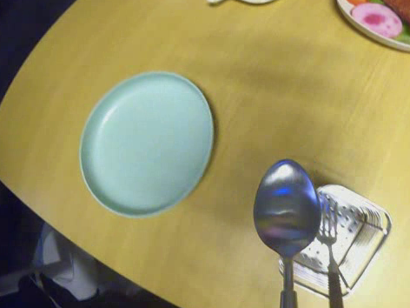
### How far off is the pale green plate at (146, 142) from whoever took this picture?
38.7 centimeters

### What's the distance to the metal spoon at (286, 207) from the camera position?
14.7 centimeters

### For this image, is point (297, 78) less than 45 centimeters away from the camera?
yes

### Please tell me the depth of point (403, 33) as seen from the camera.
30.3 centimeters

